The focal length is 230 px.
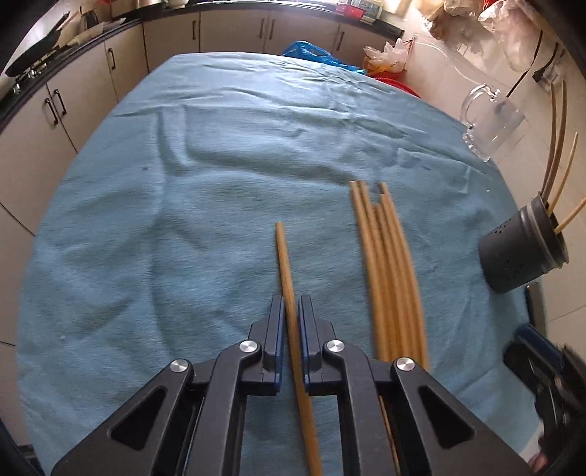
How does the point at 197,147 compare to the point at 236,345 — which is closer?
the point at 236,345

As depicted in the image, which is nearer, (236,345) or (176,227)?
(236,345)

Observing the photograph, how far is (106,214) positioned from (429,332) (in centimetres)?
26.0

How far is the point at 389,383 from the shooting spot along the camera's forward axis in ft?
0.200

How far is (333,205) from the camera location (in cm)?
16.7

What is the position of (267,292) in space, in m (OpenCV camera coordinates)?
(-0.013, 0.028, 0.130)

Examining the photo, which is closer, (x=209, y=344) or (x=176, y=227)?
(x=209, y=344)

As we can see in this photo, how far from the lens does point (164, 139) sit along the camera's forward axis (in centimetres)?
16.7

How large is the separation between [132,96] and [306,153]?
252 millimetres

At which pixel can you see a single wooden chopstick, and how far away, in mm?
(285,264), 138 mm

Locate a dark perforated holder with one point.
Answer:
[520, 249]

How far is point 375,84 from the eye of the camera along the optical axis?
0.315 metres

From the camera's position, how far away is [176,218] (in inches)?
5.43

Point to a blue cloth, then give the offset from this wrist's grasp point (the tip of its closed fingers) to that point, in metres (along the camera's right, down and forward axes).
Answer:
(182,183), offset (-0.080, -0.080, 0.020)

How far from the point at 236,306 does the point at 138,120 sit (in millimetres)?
223

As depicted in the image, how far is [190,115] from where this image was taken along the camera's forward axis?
0.188 metres

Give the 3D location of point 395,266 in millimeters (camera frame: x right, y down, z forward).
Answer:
(75, 16, 149)

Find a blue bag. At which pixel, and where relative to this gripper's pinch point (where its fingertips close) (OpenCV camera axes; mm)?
(315,53), offset (82, -666, 413)

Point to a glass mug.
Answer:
[491,121]

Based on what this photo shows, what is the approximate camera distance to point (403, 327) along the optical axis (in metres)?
0.130

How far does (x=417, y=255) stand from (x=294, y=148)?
0.455 feet

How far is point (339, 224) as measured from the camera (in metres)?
0.160
